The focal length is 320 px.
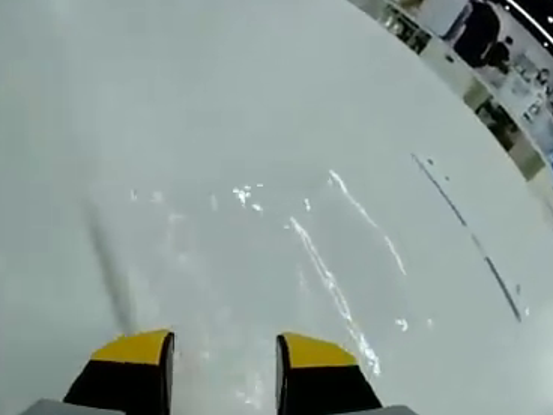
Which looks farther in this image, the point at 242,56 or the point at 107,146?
the point at 242,56

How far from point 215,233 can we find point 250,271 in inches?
1.32

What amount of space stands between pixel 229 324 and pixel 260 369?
3.3cm

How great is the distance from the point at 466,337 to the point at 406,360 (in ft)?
0.330

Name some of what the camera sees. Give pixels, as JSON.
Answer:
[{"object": "clear plastic zip bag", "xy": [319, 247]}]

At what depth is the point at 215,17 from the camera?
1.327 ft

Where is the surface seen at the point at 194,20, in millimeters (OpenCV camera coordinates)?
(-106, -260, 374)

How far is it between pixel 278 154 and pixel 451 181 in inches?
11.79

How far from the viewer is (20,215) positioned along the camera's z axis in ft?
0.476

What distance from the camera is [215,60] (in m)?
0.328

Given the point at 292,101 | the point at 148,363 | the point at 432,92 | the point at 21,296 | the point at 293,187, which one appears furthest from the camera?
the point at 432,92

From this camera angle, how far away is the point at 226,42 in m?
0.366

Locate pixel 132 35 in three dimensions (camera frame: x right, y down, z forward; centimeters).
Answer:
(-15.8, -19.7, 29.6)

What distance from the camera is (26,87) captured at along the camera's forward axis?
193mm

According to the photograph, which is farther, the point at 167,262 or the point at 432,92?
the point at 432,92

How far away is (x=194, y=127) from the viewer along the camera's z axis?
252 mm

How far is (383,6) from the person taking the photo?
7.800 ft

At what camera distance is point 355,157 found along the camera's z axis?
1.088 feet
